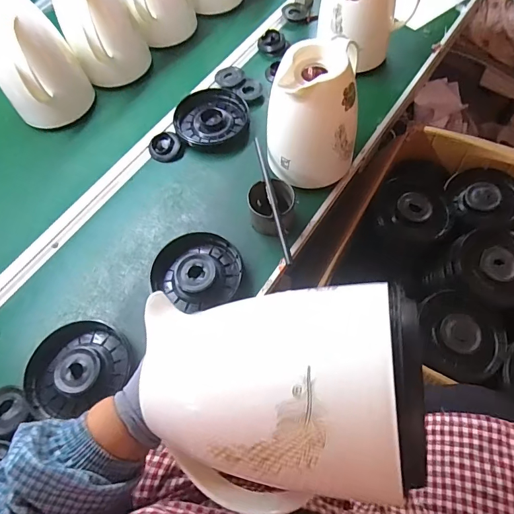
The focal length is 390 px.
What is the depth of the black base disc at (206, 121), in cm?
72.0
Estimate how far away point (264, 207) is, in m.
0.582
